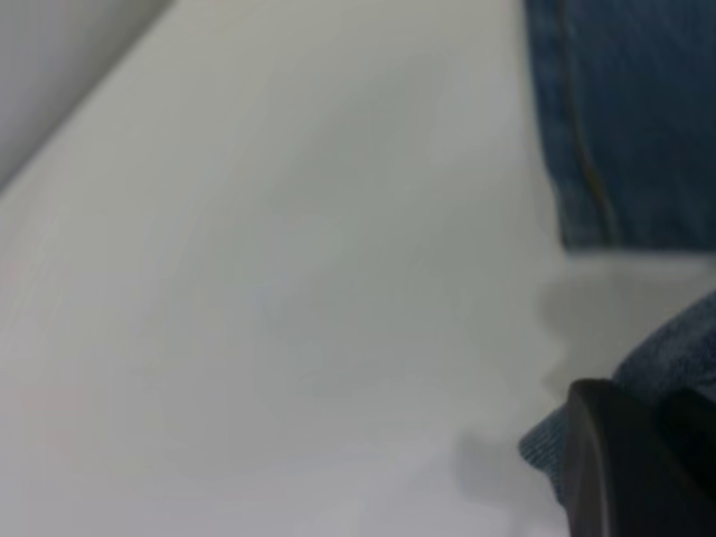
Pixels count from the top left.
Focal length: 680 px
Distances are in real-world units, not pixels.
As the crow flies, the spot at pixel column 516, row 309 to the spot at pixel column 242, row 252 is 0.148 m.
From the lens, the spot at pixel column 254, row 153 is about 0.359 m away.
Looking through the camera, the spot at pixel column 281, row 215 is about 0.342 m away.
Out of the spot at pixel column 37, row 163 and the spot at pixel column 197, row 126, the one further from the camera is the spot at pixel column 37, row 163.
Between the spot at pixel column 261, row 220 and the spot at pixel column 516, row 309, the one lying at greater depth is the spot at pixel column 261, row 220.
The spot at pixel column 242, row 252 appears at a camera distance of 0.350 m.
